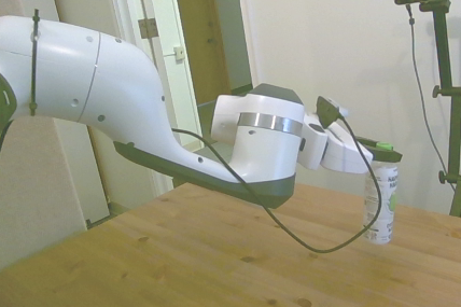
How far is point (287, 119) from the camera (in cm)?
60.4
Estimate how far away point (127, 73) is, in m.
0.472
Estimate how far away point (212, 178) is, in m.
0.556
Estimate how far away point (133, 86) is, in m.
0.476
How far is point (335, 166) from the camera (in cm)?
67.3
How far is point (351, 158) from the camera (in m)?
0.670
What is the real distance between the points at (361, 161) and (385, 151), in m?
0.107
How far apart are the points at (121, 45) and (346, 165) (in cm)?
37.5
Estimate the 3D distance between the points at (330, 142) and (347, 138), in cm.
7.5
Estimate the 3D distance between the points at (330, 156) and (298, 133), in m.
0.078
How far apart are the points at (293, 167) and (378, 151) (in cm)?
20.7
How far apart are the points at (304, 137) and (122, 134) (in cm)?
29.8
